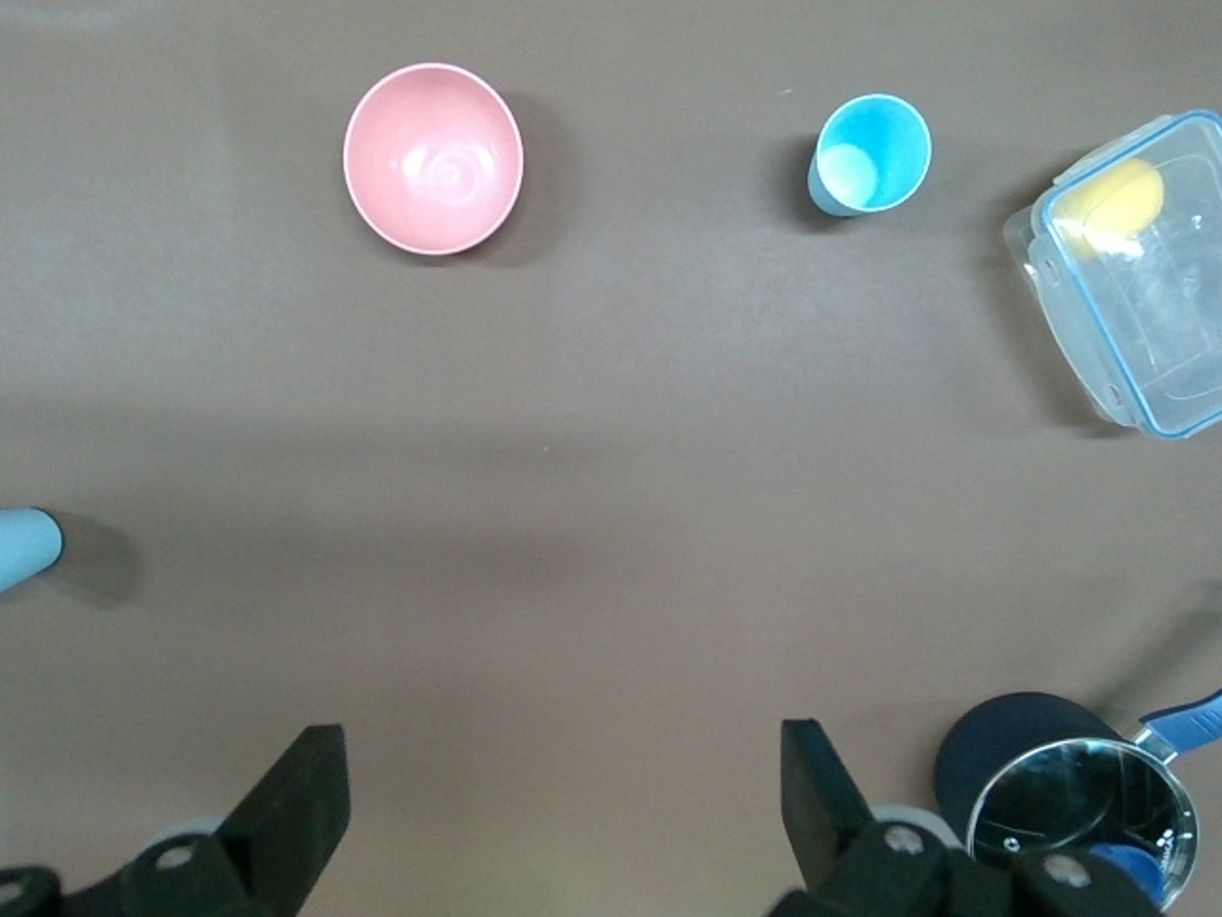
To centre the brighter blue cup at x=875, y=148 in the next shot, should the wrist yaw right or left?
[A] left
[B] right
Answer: B
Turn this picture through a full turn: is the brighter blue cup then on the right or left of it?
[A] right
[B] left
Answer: A
